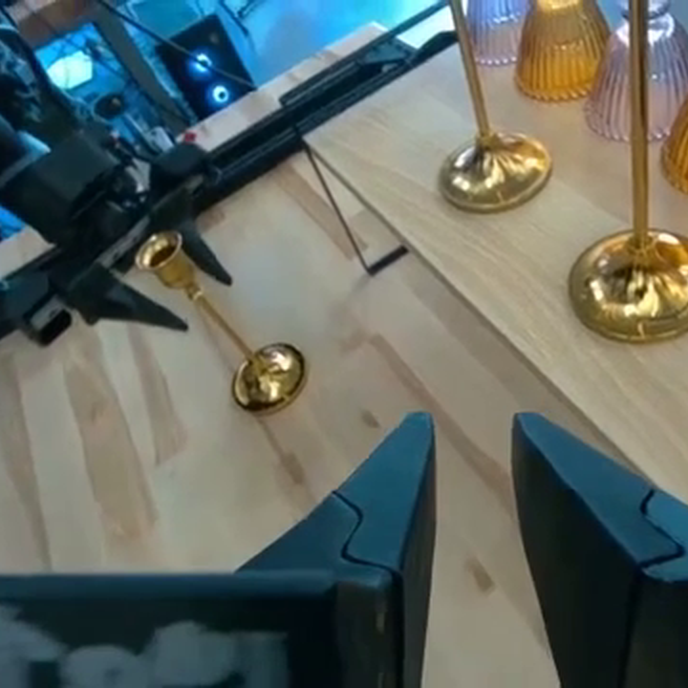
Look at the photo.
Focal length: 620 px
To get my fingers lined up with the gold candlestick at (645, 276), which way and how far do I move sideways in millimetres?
right by 87 mm
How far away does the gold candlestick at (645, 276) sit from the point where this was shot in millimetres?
278 mm
